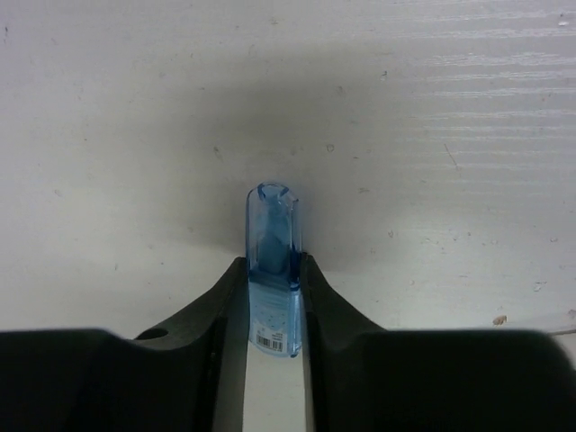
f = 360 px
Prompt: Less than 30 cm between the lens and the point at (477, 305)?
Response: Yes.

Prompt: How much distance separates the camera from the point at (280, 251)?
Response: Around 14.2 cm.

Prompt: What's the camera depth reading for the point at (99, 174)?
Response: Around 15.7 cm.

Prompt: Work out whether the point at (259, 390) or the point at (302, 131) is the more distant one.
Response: The point at (259, 390).

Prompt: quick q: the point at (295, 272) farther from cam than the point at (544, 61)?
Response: Yes.

